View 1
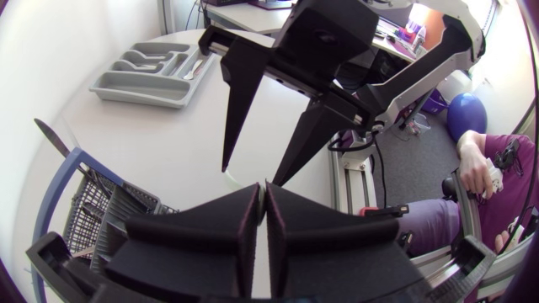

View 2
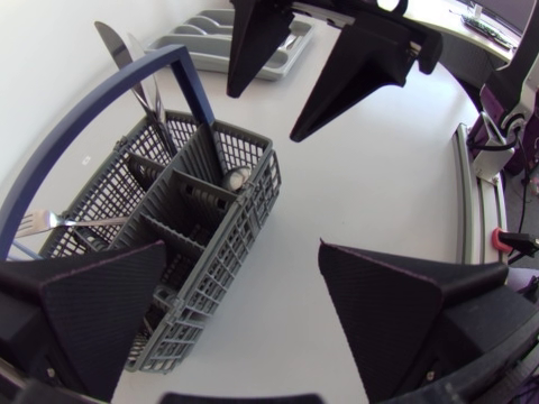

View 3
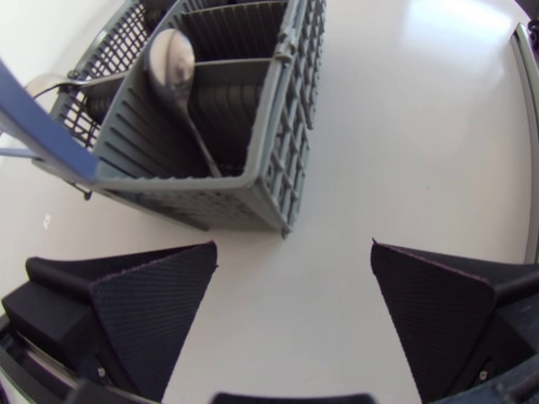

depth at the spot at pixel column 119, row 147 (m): 0.10
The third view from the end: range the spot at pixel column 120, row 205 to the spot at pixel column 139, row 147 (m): 0.19
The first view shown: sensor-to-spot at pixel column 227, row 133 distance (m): 0.13
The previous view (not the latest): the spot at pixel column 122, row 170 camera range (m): 0.24
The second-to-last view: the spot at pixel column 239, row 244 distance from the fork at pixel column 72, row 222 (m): 0.16
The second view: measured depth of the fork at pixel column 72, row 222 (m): 0.19
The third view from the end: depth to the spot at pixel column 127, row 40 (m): 0.70
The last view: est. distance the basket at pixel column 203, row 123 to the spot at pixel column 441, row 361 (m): 0.15
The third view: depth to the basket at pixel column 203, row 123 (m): 0.14
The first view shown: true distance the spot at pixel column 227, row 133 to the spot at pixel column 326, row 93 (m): 0.08
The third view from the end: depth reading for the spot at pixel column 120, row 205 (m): 0.20
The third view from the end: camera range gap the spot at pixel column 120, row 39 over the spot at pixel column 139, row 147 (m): 0.29
